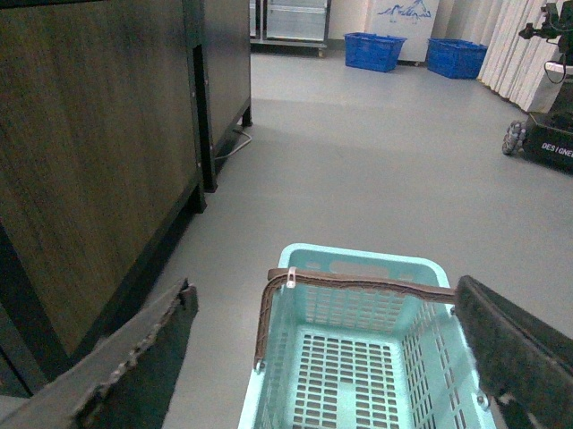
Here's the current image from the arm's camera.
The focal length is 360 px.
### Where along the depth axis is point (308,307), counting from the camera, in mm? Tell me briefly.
The depth is 711 millimeters.

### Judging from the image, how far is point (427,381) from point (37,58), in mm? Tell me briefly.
Roughly 704 millimeters.

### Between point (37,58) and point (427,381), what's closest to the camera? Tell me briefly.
Point (37,58) is closer to the camera.

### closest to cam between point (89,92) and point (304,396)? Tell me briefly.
Looks like point (89,92).

